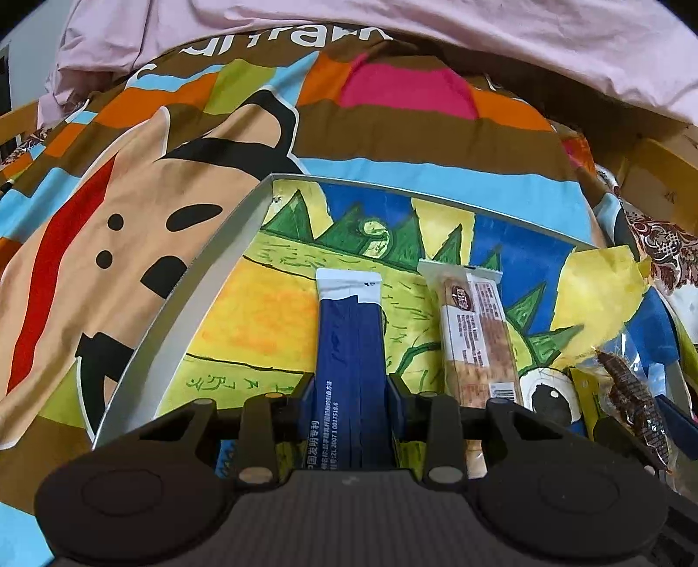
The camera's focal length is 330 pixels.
**Question:** which is nearer, the spot at pixel (457, 410) or the spot at pixel (224, 77)
**Answer:** spot at pixel (457, 410)

**Question:** which is nearer, the spot at pixel (442, 514) or the spot at pixel (321, 263)
**Answer:** spot at pixel (442, 514)

**Question:** which is nearer, the spot at pixel (242, 175) or the spot at pixel (156, 501)
**Answer:** spot at pixel (156, 501)

**Question:** Checking: how far is the spot at pixel (378, 505) from my camera right now (cm)? Leave out the unit.
**Answer:** 5.1

**Question:** Distance of the spot at pixel (321, 263) relative to the spot at pixel (242, 175) (cm)? Leave out the unit.
**Answer:** 11.7

